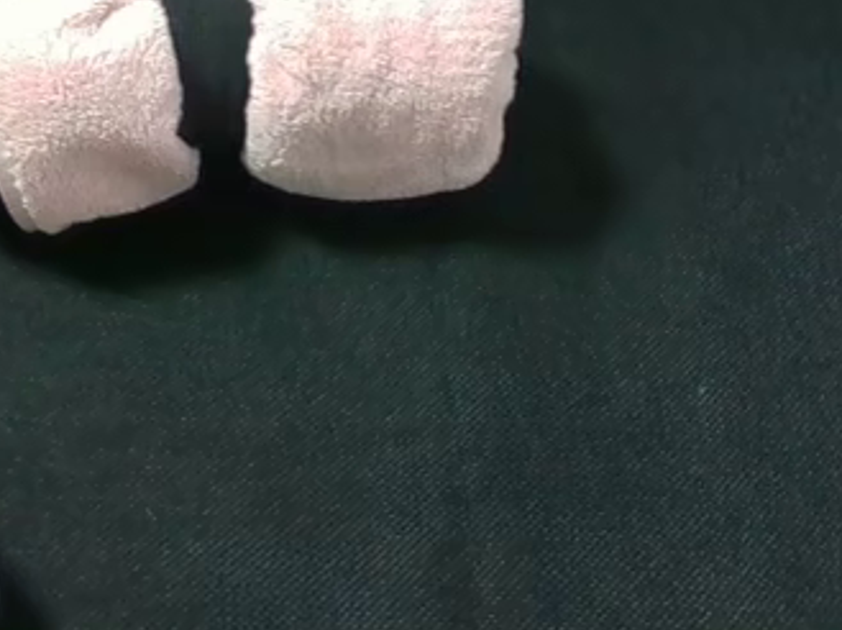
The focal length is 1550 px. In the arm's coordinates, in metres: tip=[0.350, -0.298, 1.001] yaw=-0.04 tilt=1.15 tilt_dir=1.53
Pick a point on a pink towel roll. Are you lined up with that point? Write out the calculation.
Pink towel roll: pixel (221, 42)
Going straight down, the gripper lands: below the picture
Error right in the picture ~ -0.034 m
Error up in the picture ~ 0.281 m
Picture right, in the arm's axes = (cos(yaw), sin(yaw)) = (cos(-0.04), sin(-0.04)) = (0.999, -0.040)
Picture up, in the arm's axes = (-sin(yaw), cos(yaw)) = (0.040, 0.999)
Move = error right * picture right + error up * picture up = -0.034 * (0.999, -0.040) + 0.281 * (0.040, 0.999) = (-0.023, 0.282) m
Target = tip + move = (0.350, -0.298) + (-0.023, 0.282) = (0.327, -0.016) m
Distance to move = sqrt((-0.023)**2 + 0.282**2) = 0.283 m
Lined up (within 0.02 m)? 0.283 >= 0.02, so no
